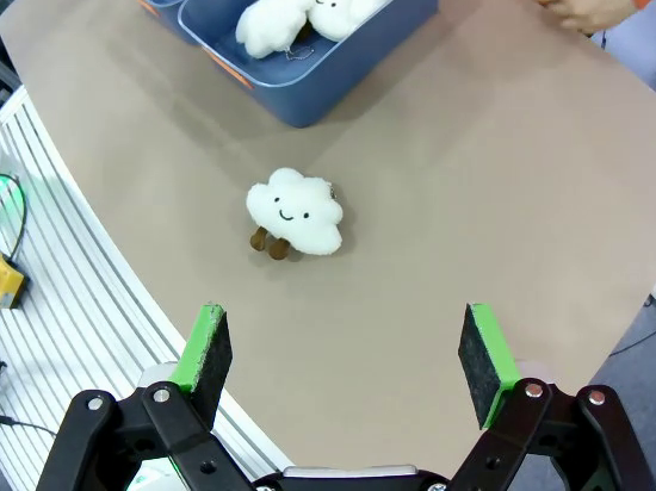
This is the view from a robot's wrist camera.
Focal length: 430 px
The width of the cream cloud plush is 2.5 inches.
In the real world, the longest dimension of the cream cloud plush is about 3.8 inches.
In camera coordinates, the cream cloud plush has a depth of 15.8 inches.
